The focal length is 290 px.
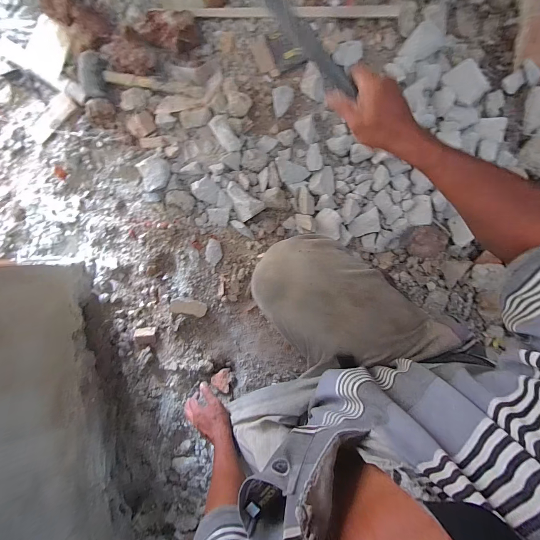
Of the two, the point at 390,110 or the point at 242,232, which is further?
the point at 242,232

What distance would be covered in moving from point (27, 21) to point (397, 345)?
115.5 cm

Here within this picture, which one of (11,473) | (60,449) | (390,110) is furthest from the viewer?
(60,449)

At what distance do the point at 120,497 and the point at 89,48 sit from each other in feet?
3.866

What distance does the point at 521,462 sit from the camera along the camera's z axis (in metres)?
0.171

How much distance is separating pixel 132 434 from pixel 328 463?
2.795 ft

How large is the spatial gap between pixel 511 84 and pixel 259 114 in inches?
22.64

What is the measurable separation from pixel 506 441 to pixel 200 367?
70.9 cm

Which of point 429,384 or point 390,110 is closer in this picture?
point 429,384

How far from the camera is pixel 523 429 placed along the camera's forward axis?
0.180 m

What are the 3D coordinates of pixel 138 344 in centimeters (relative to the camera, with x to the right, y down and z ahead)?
(-36.2, 20.4, 79.0)

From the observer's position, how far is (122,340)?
0.786 m

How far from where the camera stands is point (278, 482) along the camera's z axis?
29.1 cm

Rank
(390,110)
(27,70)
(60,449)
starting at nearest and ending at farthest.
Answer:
(390,110) → (60,449) → (27,70)

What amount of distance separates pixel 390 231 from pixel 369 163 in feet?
0.567

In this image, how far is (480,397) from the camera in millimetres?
221

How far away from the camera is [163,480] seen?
0.830 metres

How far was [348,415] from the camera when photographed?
1.155 ft

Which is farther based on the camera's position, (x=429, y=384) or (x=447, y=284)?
(x=447, y=284)

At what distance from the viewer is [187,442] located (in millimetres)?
817

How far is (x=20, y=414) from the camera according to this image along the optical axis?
1.904 feet

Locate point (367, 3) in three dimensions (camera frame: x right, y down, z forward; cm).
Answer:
(22.7, -61.8, 66.6)

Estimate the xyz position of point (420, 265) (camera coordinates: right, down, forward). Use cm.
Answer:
(35.3, -1.0, 67.5)
